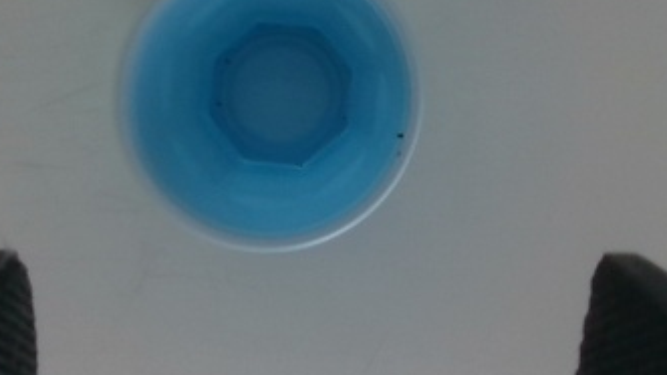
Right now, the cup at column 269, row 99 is 7 inches from the gripper tips.
